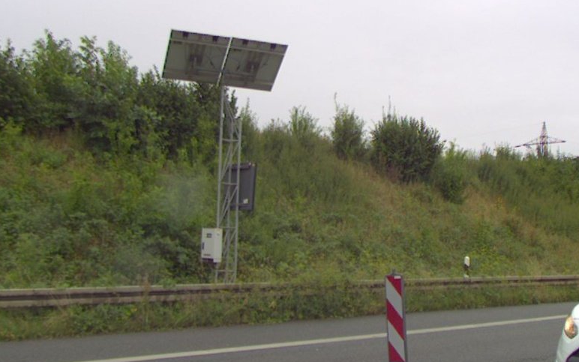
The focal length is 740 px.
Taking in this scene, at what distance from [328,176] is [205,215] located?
8.86 metres

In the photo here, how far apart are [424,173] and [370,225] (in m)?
9.15

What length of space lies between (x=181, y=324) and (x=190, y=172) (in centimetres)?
1148

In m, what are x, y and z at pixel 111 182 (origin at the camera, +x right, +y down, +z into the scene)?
(-4.85, 0.06, 20.34)

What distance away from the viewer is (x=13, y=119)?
865 inches

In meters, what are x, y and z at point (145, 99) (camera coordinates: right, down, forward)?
(-4.72, -2.55, 24.70)

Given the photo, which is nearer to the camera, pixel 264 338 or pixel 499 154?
pixel 264 338

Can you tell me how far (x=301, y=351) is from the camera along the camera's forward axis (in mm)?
10578

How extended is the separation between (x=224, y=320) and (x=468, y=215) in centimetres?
1968

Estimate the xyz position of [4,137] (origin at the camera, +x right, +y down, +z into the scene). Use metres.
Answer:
(-7.07, -1.02, 18.59)

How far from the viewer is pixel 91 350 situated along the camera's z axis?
10325mm

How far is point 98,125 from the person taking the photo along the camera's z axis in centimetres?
2311

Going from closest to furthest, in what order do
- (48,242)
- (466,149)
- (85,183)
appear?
(48,242)
(85,183)
(466,149)

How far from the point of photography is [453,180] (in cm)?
3420

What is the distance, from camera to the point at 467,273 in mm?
24137

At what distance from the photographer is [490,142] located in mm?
40867

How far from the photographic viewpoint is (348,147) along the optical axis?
3249 centimetres

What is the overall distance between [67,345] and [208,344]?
6.86ft

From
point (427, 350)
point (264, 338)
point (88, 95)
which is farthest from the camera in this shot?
point (88, 95)

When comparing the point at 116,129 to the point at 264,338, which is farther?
the point at 116,129

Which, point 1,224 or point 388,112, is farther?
point 388,112

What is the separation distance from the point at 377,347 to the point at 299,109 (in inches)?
858

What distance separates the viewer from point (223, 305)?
14.7 m
